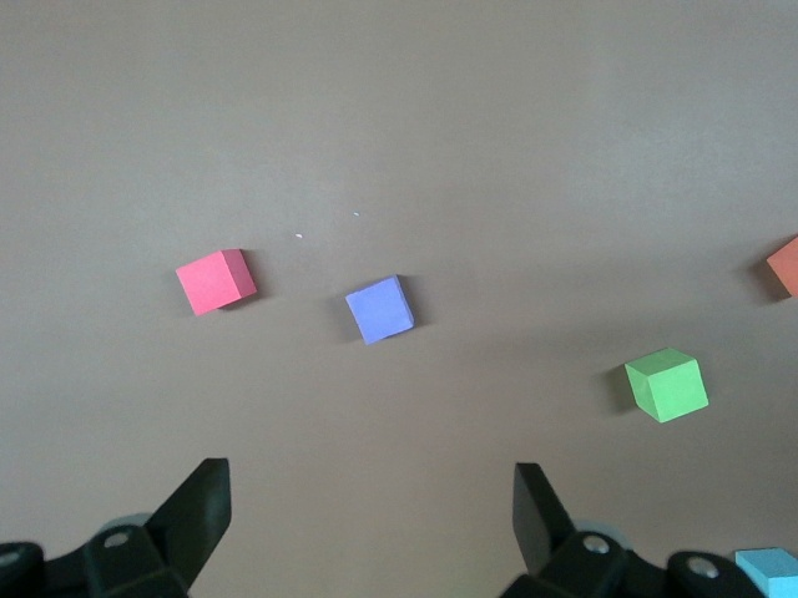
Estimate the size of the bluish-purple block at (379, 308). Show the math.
Physical size ≈ 6.2 cm
Edges: (371, 285), (390, 336)
Size in the image = √((390 − 371)² + (336 − 285)²) = 54 px
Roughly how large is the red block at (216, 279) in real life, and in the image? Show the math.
Physical size ≈ 7.4 cm
Edges: (186, 293), (246, 267)
Size in the image = √((246 − 186)² + (293 − 267)²) = 65 px
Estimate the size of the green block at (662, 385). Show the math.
Physical size ≈ 8.0 cm
Edges: (634, 395), (700, 373)
Size in the image = √((700 − 634)² + (395 − 373)²) = 70 px
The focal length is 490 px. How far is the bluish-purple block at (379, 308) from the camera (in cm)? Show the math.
Depth = focal length × physical size ÷ size in the image = 490 × 6.2 ÷ 54 = 56.3 cm
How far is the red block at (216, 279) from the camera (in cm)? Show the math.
Depth = focal length × physical size ÷ size in the image = 490 × 7.4 ÷ 65 = 55.8 cm
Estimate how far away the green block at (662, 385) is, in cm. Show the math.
Depth = focal length × physical size ÷ size in the image = 490 × 8.0 ÷ 70 = 56.0 cm
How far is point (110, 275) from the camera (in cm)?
62.1
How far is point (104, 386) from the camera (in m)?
0.642
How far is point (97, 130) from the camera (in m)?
0.596
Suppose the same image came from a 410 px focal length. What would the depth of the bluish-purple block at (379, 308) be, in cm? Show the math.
Depth = focal length × physical size ÷ size in the image = 410 × 6.2 ÷ 54 = 47.1 cm
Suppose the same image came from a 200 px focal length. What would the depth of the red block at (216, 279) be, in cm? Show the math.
Depth = focal length × physical size ÷ size in the image = 200 × 7.4 ÷ 65 = 22.8 cm
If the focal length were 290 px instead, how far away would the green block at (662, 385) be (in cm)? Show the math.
Depth = focal length × physical size ÷ size in the image = 290 × 8.0 ÷ 70 = 33.1 cm
